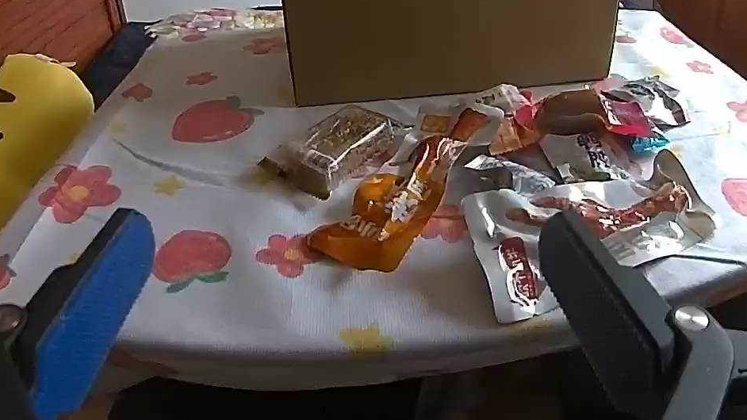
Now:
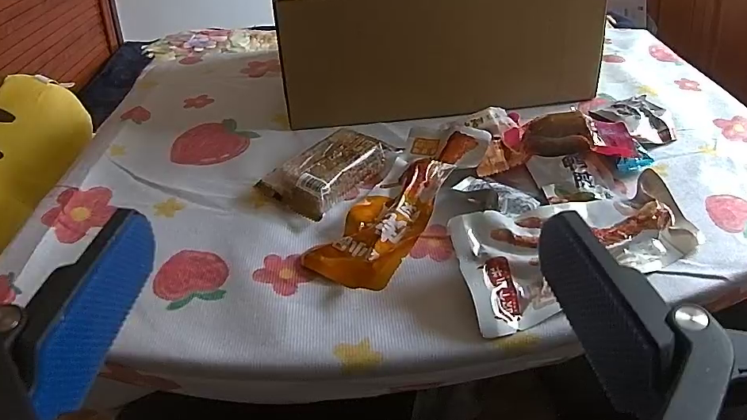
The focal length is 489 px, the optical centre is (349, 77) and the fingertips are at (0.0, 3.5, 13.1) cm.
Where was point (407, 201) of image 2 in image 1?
[418, 179]
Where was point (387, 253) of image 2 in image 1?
[397, 233]
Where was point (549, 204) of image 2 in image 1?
[565, 183]
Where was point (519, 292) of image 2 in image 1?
[536, 274]
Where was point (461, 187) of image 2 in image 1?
[473, 165]
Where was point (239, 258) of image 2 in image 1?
[242, 238]
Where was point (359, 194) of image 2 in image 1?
[368, 172]
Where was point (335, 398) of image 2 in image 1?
[341, 384]
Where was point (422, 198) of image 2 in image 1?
[433, 176]
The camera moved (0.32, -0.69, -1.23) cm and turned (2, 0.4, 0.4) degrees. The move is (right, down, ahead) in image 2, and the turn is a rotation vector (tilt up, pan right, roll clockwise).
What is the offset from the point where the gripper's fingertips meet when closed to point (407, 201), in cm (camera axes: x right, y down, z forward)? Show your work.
Same point in image 1: (418, 179)
Lens distortion: small
Corrected for the turn = (418, 179) rotated by (-2, -0.4, -0.4) degrees = (416, 196)
Parallax in x = 416 - 407 = 9 px, too small to triangulate
Estimated depth: about 30.7 cm
Right of the camera: about 3.8 cm
Down from the camera: about 8.0 cm
From the fingertips = (right, down, depth) - fingertips = (3.8, 8.0, 30.7) - (0.0, 3.5, 13.1) = (3.8, 4.5, 17.6) cm
Between the fingers? no
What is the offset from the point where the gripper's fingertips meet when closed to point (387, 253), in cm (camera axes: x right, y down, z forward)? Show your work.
Same point in image 1: (397, 233)
Lens distortion: small
Corrected for the turn = (397, 233) rotated by (-2, -0.4, -0.4) degrees = (395, 252)
Parallax in x = 395 - 387 = 8 px, too small to triangulate
Estimated depth: about 26.8 cm
Right of the camera: about 2.2 cm
Down from the camera: about 10.2 cm
From the fingertips = (right, down, depth) - fingertips = (2.2, 10.2, 26.8) - (0.0, 3.5, 13.1) = (2.2, 6.7, 13.7) cm
Between the fingers? no
